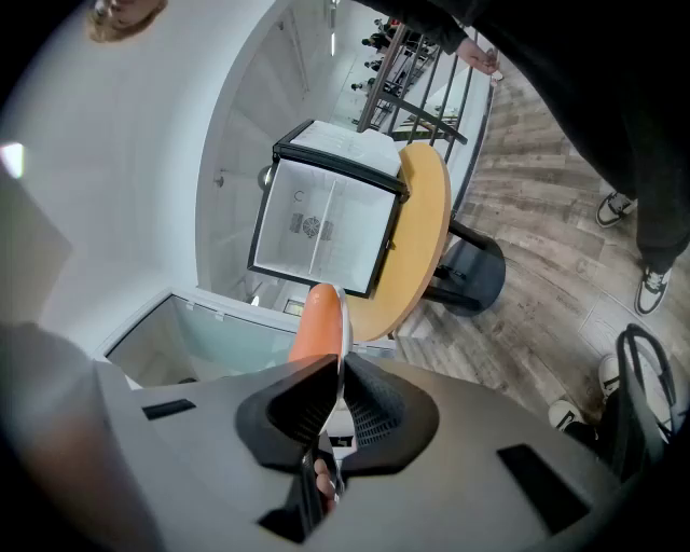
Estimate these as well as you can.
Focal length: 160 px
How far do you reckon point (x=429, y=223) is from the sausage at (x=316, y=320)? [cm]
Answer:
It's about 39.1 cm.
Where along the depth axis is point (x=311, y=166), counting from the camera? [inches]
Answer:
18.4 in or so.
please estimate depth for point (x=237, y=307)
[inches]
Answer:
51.2 in or so.
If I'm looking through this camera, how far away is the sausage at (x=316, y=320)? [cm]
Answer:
Depth: 12.5 cm.
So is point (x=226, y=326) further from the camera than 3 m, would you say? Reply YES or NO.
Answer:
NO.
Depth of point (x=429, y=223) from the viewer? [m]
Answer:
About 0.382 m from the camera.
